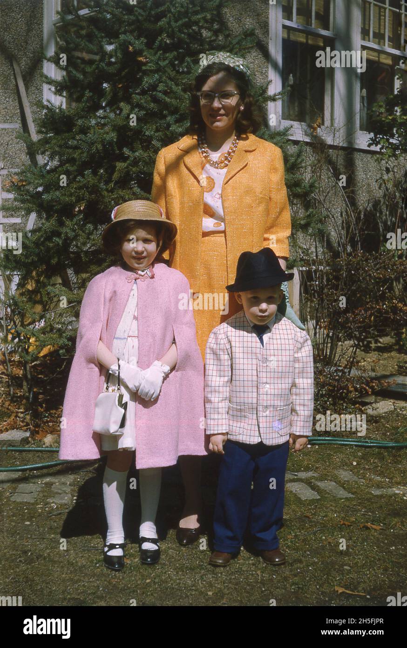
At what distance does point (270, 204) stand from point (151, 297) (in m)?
0.82

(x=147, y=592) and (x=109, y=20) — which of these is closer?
(x=147, y=592)

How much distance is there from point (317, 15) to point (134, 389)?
5.80m

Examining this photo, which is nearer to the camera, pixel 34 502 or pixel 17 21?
pixel 34 502

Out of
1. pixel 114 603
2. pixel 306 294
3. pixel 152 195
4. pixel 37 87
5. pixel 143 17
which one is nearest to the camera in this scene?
pixel 114 603

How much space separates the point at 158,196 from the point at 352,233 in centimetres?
355

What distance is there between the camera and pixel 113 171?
448 cm

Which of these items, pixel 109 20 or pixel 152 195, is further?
pixel 109 20

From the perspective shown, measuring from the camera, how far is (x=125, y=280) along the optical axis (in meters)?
2.97

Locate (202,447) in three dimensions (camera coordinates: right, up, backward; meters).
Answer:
(0.00, -0.59, -2.96)

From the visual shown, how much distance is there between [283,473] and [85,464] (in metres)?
1.82

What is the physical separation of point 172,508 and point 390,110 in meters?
4.90

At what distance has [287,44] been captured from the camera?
22.0ft

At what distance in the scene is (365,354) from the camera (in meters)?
6.57

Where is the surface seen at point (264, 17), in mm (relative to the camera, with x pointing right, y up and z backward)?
(615, 3104, -6277)

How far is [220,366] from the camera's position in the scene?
289 centimetres

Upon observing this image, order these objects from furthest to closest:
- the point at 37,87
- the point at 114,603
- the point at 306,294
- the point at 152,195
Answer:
the point at 37,87
the point at 306,294
the point at 152,195
the point at 114,603

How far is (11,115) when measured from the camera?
7.58 meters

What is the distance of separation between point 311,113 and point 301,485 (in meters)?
4.60

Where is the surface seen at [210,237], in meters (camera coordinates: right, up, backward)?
(0.03, 0.44, -3.18)

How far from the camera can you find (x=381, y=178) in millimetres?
7254

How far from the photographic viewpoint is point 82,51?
4.50m

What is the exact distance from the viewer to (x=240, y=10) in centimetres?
610
